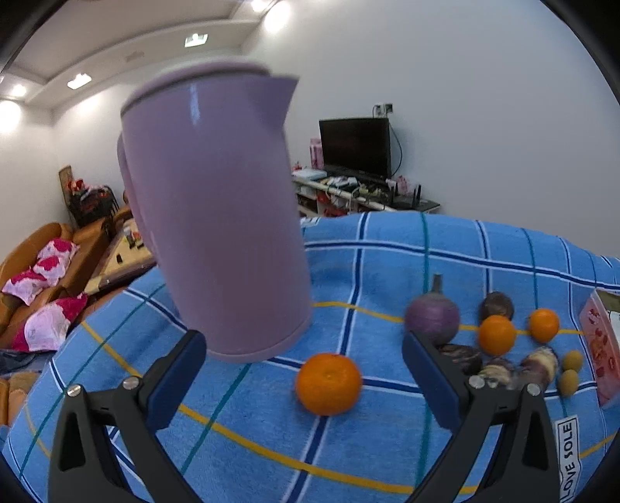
Tell me the distance from the viewpoint to the tall lilac pitcher @ (216, 216). Give it in metres. No need to be exact. 0.13
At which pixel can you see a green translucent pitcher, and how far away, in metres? green translucent pitcher not found
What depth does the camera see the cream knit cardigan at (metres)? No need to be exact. not visible
the depth at the spot at (372, 394) (metres)? No need to be exact. 0.15
Tell me the distance from the viewpoint to the blue checked cloth @ (271, 445). Give it in metres. No need to be exact. 0.13
From where this photo was taken, how far away is the round purple fruit (metres)? No need to be exact. 0.16
I need to know if the spot at (346, 197) is closer than 3.4 metres to the camera. yes
